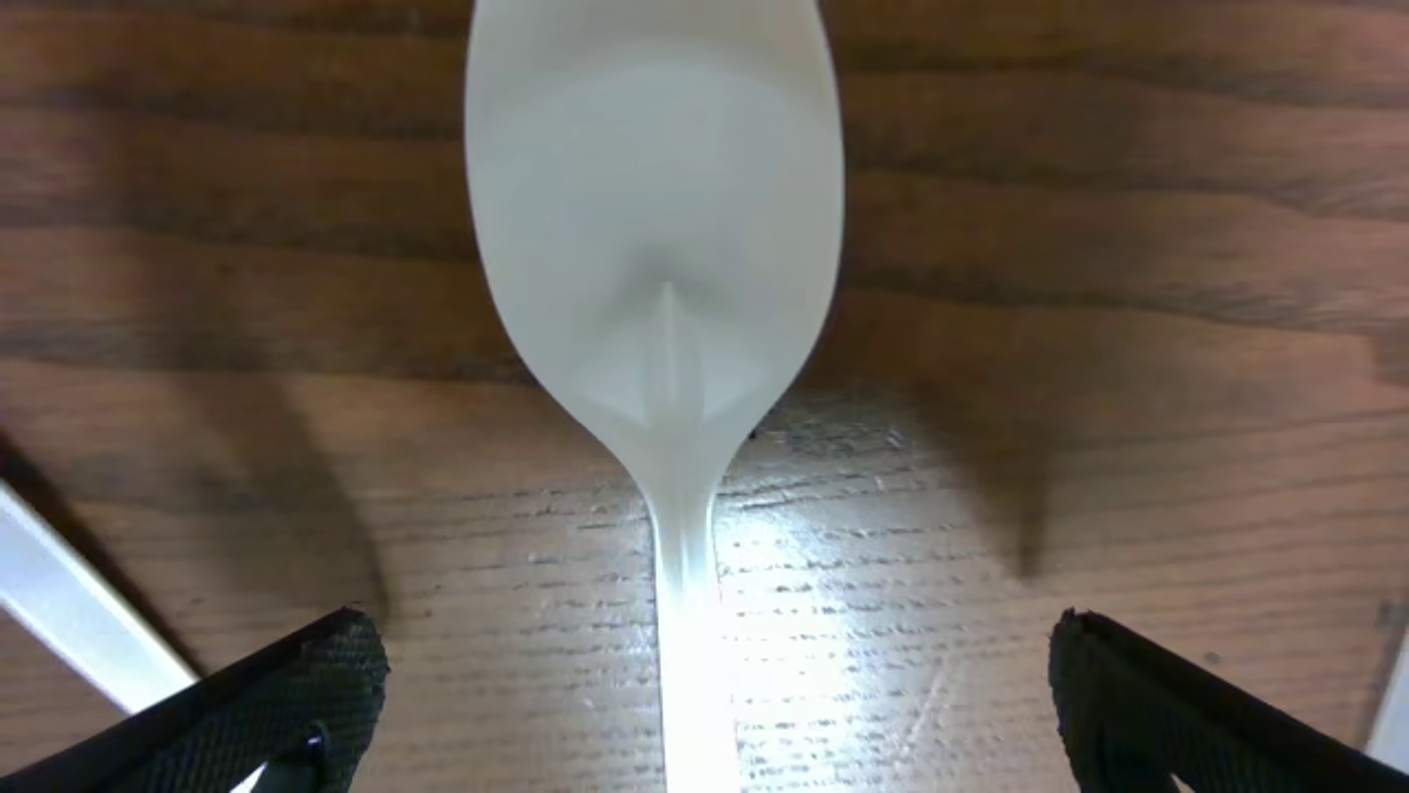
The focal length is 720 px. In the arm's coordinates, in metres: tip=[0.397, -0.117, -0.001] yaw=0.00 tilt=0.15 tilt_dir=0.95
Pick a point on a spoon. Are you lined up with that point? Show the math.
Spoon: at (652, 117)
Going straight down, the gripper lands at: (697, 611)
Gap right in the image ≈ -0.005 m
Gap up in the image ≈ 0.066 m
Image right, in the arm's axes = (cos(yaw), sin(yaw)) = (cos(0.00), sin(0.00)) = (1.000, 0.000)
Image up, in the arm's axes = (-sin(yaw), cos(yaw)) = (0.000, 1.000)
Move = gap right * image right + gap up * image up = -0.005 * (1.000, 0.000) + 0.066 * (0.000, 1.000) = (-0.005, 0.066) m
Goal = tip + move = (0.397, -0.117) + (-0.005, 0.066) = (0.392, -0.051) m
Length of the move = sqrt((-0.005)^2 + 0.066^2) = 0.066 m
Lined up (within 0.02 m)? 0.066 >= 0.02, so no
